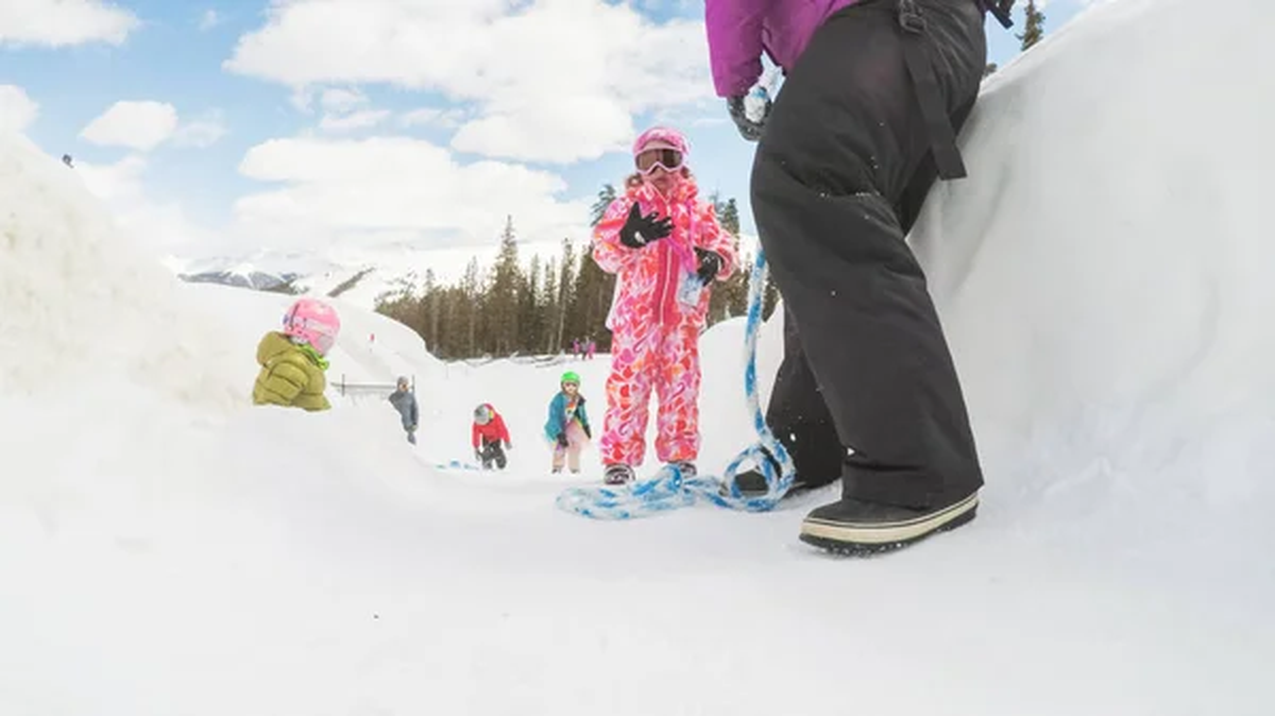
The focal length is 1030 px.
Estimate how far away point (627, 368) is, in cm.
336.3
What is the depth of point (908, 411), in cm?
174.6
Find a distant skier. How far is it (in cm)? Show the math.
Location: (657, 302)
Edge pixels: (627, 481), (670, 128)
Size in the image = √((670 − 627)² + (481 − 128)²) = 356 px
True size ≈ 117.3 cm
Depth = focal length × true size / size in the image = 1030 × 117.3 / 356 = 339.4 cm
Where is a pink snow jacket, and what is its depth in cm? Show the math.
Location: (659, 258)
Edge pixels: (632, 326), (691, 181)
Size in the image = √((691 − 632)² + (326 − 181)²) = 157 px
True size ≈ 51.7 cm
Depth = focal length × true size / size in the image = 1030 × 51.7 / 157 = 339.2 cm
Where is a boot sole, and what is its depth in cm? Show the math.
Location: (885, 532)
Edge pixels: (802, 540), (976, 515)
Size in the image = √((976 − 802)² + (540 − 515)²) = 176 px
True size ≈ 29.4 cm
Depth = focal length × true size / size in the image = 1030 × 29.4 / 176 = 172.1 cm
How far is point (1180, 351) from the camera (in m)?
1.701
